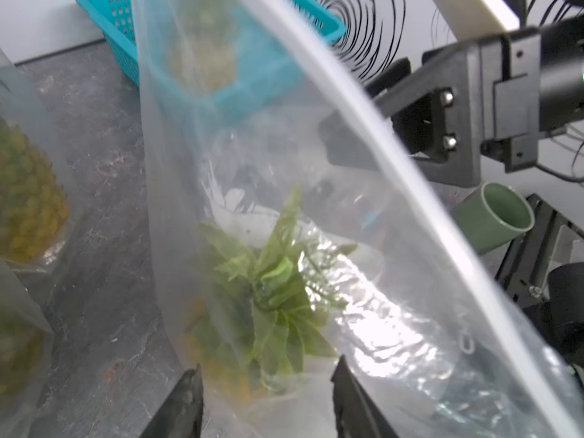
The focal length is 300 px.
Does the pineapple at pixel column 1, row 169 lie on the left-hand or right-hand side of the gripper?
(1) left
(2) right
(1) left
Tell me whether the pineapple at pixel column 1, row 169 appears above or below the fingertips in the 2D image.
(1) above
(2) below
(1) above
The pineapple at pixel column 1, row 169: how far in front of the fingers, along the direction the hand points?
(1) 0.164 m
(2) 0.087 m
(1) 0.164 m
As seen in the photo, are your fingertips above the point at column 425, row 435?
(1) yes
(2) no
(1) yes
